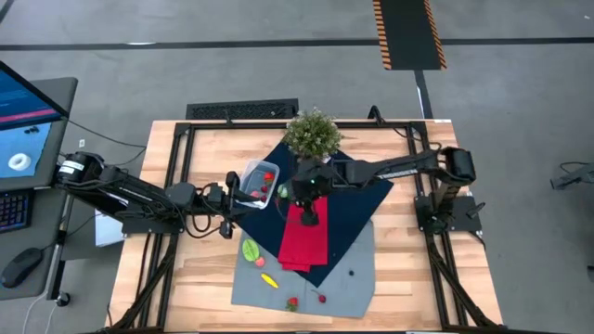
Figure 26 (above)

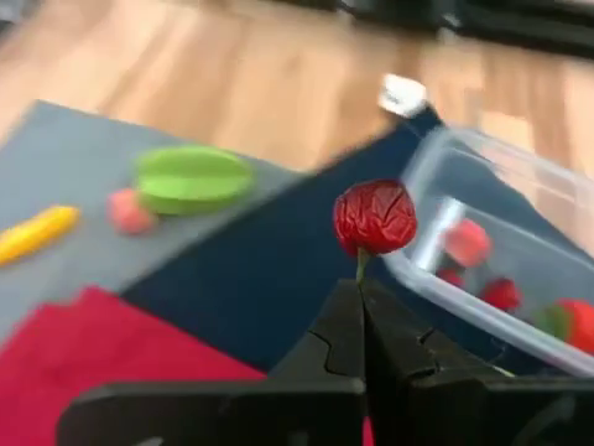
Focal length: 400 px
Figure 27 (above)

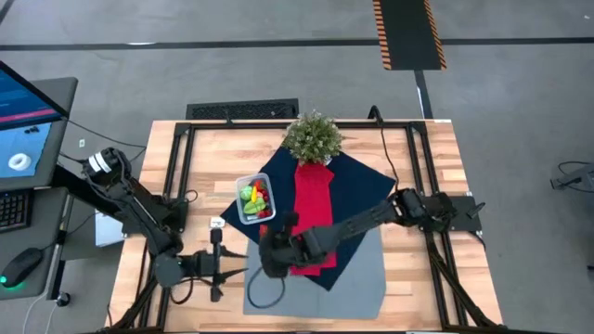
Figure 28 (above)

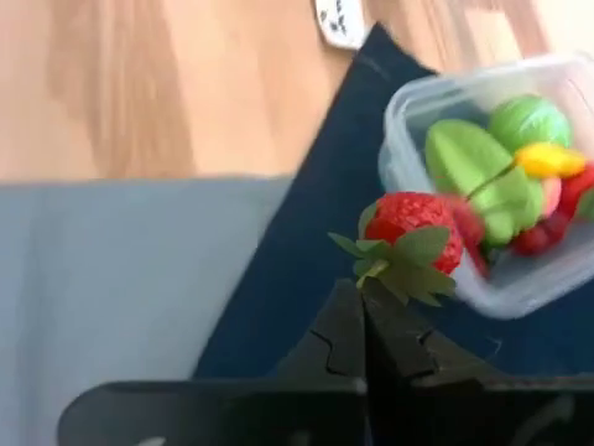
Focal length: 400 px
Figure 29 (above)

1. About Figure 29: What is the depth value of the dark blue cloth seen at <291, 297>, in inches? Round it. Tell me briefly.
8 inches from the camera.
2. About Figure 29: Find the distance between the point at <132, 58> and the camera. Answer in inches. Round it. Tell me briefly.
Depth: 9 inches.
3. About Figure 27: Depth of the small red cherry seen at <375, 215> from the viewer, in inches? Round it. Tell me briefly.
Maybe 4 inches.
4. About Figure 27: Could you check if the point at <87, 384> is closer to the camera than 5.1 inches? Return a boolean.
False
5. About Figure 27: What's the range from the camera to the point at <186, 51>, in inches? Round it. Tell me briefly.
About 15 inches.
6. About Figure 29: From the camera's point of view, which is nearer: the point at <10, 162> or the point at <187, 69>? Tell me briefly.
Closer: the point at <10, 162>
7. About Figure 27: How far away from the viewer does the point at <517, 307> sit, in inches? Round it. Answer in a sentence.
It's about 10 inches away.
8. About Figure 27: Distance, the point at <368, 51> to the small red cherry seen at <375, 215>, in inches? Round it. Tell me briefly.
Around 13 inches.
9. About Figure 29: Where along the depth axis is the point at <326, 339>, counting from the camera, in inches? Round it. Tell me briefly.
3 inches from the camera.
